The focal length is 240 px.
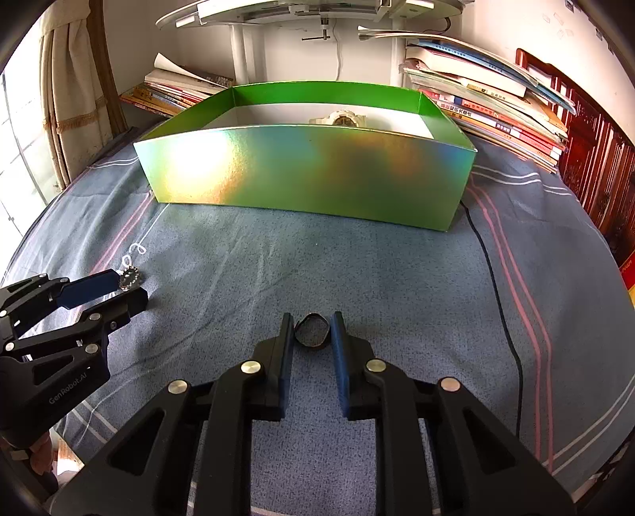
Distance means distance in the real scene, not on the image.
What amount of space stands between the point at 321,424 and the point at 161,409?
74mm

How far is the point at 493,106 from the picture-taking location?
241 millimetres

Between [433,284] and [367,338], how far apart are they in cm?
5.9

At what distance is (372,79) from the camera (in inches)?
17.85

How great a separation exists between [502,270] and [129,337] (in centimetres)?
27.4

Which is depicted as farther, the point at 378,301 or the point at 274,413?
the point at 378,301

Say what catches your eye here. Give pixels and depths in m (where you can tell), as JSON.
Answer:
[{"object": "studded ring", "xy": [130, 278]}, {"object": "shiny green open box", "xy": [306, 175], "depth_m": 0.163}, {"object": "dark ring", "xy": [312, 332]}, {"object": "pale watch", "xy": [341, 118], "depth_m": 0.251}, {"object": "black cable", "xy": [493, 278]}]

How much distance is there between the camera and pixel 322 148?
14.4 cm

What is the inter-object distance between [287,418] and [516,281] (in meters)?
0.183

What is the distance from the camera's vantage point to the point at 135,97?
14.95 inches

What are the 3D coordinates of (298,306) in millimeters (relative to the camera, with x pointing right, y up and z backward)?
(-9, -28, -140)

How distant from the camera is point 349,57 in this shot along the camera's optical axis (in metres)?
0.420

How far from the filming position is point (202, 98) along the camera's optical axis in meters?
0.405

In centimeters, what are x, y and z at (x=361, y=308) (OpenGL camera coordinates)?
(2.8, -2.9, -13.8)

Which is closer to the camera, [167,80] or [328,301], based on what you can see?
[328,301]

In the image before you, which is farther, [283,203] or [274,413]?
[283,203]

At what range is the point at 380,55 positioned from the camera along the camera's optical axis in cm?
39.8

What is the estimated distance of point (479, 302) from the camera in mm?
133
